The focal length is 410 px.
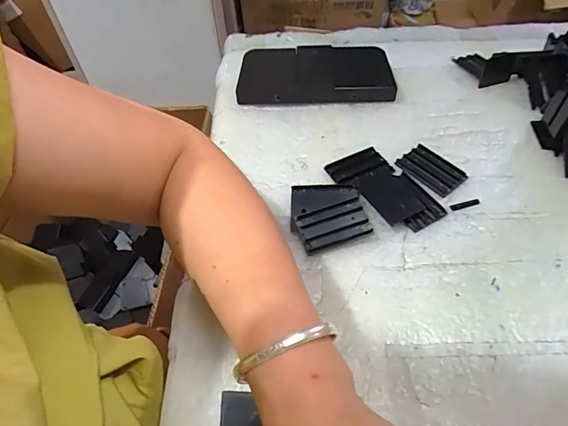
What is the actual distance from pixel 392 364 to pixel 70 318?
0.783 ft

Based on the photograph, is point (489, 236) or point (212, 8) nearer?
point (489, 236)

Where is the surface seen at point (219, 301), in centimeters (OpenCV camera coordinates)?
(-3.5, 4.9, 22.8)

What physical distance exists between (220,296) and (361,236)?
0.144 metres

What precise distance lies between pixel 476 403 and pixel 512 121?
0.288 meters

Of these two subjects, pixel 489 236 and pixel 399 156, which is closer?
pixel 489 236

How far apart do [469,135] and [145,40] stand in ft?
4.521

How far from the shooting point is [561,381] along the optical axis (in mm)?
260

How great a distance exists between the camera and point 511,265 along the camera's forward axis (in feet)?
1.028

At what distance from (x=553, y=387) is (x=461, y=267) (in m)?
0.095

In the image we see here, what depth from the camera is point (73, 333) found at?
1.018 ft

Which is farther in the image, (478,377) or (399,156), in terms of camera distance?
(399,156)

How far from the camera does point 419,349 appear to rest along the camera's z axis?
278 millimetres

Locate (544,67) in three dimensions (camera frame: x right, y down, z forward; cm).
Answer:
(28.0, -15.6, 44.5)

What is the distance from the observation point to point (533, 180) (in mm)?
366

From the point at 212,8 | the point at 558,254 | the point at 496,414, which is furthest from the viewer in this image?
the point at 212,8

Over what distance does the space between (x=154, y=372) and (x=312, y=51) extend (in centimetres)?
36.2

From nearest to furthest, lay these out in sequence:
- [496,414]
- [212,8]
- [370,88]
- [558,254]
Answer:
[496,414]
[558,254]
[370,88]
[212,8]

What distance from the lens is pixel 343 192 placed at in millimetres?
349

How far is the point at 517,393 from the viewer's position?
256 mm

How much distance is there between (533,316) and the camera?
28.6cm

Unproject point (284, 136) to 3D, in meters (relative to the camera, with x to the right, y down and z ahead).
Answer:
(0.000, -0.077, 0.417)

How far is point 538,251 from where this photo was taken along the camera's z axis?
1.042 ft
